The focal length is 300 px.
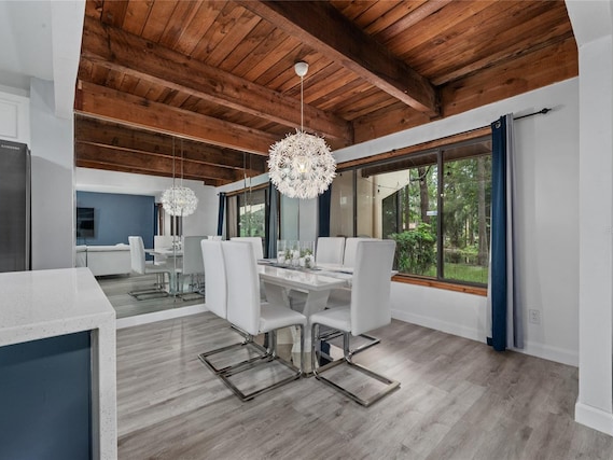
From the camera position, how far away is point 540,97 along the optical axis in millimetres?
2726

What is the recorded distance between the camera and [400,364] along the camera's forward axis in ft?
8.39

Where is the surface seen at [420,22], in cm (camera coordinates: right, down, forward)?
(84, -154, 222)

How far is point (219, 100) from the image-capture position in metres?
2.88

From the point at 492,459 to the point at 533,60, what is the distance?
3.16 m

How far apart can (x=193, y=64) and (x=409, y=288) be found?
3.34 metres

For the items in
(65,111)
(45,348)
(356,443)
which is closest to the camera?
(45,348)

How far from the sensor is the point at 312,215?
15.7 feet

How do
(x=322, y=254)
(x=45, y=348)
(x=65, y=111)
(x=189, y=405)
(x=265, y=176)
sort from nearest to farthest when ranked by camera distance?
1. (x=45, y=348)
2. (x=189, y=405)
3. (x=65, y=111)
4. (x=322, y=254)
5. (x=265, y=176)

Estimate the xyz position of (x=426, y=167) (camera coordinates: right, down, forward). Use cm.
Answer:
(148, -78, 373)

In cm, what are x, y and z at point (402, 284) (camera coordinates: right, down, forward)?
(120, 69, 377)

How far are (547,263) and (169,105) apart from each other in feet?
13.9

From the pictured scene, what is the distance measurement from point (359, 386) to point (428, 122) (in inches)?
116

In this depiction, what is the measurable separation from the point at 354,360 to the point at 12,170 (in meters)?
3.07

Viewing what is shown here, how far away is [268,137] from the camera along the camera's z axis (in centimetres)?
460

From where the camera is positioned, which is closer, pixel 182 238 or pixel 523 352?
pixel 523 352

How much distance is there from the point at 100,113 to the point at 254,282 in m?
2.55

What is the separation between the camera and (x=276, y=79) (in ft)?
9.93

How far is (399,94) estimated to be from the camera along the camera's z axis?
282cm

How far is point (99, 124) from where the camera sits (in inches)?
135

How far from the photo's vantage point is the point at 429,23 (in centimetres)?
223

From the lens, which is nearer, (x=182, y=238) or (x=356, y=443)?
(x=356, y=443)

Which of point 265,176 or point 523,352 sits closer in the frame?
point 523,352
